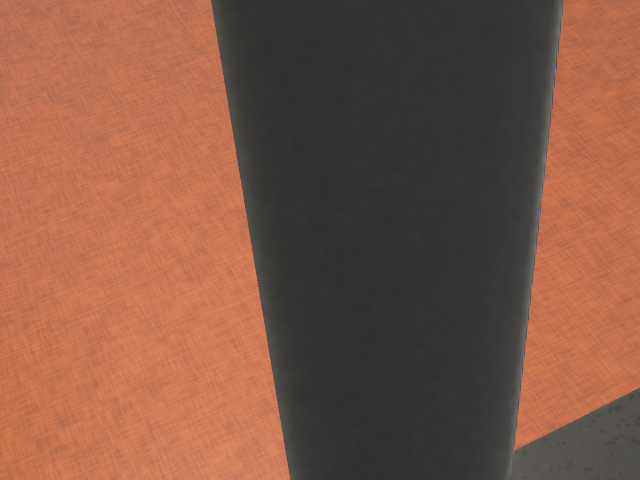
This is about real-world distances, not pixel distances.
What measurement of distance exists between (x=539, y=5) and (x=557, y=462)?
0.56 metres

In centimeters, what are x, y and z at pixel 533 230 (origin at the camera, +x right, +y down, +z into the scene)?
(5.8, -0.3, 25.1)

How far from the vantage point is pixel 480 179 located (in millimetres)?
213

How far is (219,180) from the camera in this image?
1857 millimetres

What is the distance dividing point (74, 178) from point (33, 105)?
0.805 ft

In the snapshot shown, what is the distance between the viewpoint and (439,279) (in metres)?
0.23

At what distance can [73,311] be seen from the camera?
5.449 ft

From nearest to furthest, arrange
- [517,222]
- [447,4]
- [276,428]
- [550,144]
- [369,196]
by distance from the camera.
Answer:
[447,4] < [369,196] < [517,222] < [276,428] < [550,144]

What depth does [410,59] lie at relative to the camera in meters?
0.19

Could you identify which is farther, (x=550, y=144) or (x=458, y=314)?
(x=550, y=144)

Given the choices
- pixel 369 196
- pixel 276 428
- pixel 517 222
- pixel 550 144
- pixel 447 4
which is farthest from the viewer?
pixel 550 144

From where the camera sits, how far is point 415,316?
237 mm

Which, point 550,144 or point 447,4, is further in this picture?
point 550,144

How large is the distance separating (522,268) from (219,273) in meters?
1.48

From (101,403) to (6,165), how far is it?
606 millimetres

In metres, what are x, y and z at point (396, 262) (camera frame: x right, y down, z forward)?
(0.018, 0.005, 0.224)

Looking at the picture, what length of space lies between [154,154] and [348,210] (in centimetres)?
173.0

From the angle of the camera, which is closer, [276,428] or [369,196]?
[369,196]

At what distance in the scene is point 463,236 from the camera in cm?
22.3

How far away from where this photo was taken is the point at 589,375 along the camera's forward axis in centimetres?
157.4

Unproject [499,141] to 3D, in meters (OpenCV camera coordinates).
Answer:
(0.040, -0.022, 0.209)

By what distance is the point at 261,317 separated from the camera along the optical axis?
5.417ft
